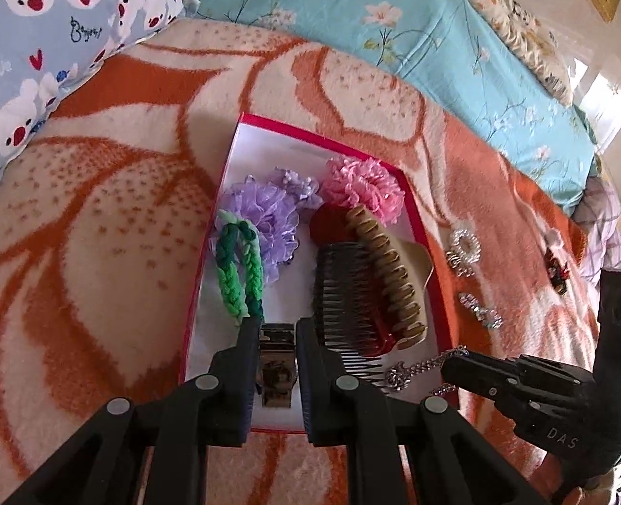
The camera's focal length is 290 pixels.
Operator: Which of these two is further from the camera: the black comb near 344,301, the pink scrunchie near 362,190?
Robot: pink scrunchie
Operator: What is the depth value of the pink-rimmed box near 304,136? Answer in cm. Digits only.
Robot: 31.0
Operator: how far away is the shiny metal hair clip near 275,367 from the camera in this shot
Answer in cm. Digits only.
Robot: 11.4
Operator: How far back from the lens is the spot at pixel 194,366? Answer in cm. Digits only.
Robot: 15.9
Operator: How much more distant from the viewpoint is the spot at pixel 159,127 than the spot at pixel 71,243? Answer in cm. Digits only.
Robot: 9.7
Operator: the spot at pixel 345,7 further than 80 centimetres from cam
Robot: no
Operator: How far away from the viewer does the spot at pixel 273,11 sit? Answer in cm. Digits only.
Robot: 36.7
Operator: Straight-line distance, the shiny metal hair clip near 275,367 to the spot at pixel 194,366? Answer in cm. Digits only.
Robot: 7.5
